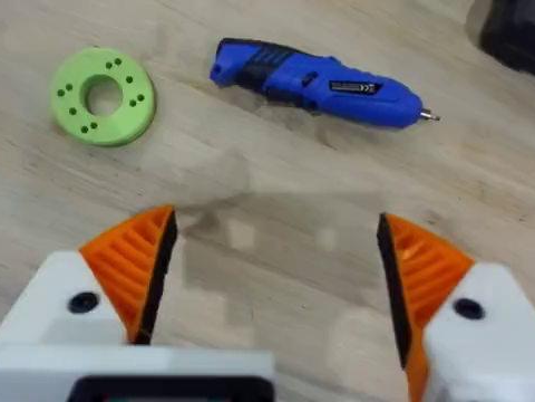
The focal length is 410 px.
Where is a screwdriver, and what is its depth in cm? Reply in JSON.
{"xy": [315, 85], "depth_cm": 37.2}
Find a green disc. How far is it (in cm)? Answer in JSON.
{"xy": [104, 95], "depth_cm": 38.2}
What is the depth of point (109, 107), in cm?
38.1
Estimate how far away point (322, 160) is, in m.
0.412
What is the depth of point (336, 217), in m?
0.412
